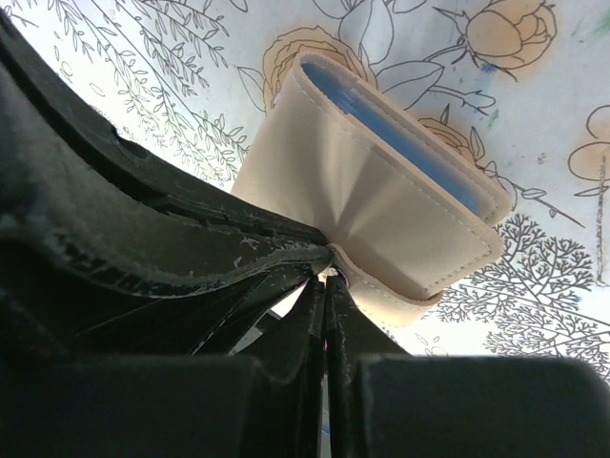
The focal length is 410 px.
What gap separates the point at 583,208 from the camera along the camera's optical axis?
0.107m

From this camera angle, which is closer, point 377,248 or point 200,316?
point 200,316

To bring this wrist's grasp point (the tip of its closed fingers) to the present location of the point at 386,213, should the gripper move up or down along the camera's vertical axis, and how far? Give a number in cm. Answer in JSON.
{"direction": "up", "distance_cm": 2.5}

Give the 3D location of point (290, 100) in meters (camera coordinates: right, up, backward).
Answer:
(-0.004, 0.037, -0.119)

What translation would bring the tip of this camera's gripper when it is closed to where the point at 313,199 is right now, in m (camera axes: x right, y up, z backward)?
(-0.005, 0.029, 0.015)

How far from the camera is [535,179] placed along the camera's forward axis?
0.109m

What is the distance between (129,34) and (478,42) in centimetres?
12.2

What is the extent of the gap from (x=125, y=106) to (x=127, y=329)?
13.5cm

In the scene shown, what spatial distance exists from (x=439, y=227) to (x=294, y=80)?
0.058m

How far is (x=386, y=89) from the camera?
4.55 inches

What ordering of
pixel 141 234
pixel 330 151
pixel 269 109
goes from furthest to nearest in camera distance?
1. pixel 269 109
2. pixel 330 151
3. pixel 141 234

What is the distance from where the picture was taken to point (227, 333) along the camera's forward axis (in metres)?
0.120

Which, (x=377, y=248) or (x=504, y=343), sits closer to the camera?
(x=377, y=248)

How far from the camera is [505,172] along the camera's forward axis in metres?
0.112

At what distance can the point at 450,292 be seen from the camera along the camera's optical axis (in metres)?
0.148

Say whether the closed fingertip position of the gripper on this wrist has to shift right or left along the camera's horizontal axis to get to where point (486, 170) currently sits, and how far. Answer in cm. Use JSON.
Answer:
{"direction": "right", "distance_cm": 4.4}

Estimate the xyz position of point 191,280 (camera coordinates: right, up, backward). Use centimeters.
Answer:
(-1.9, -0.9, -7.0)

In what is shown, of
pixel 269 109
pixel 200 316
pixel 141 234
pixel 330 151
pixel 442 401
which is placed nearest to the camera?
pixel 442 401

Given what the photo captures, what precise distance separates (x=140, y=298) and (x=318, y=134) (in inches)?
2.86

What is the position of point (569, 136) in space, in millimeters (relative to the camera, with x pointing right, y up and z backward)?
(66, 23, -99)

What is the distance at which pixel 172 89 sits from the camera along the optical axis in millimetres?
158

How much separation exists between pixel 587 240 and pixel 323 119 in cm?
8.2

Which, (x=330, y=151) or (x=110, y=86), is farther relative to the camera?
(x=110, y=86)

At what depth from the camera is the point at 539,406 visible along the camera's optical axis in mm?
30

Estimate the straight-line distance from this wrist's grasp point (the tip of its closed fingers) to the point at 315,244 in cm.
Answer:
2.2

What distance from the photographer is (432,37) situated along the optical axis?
0.102m
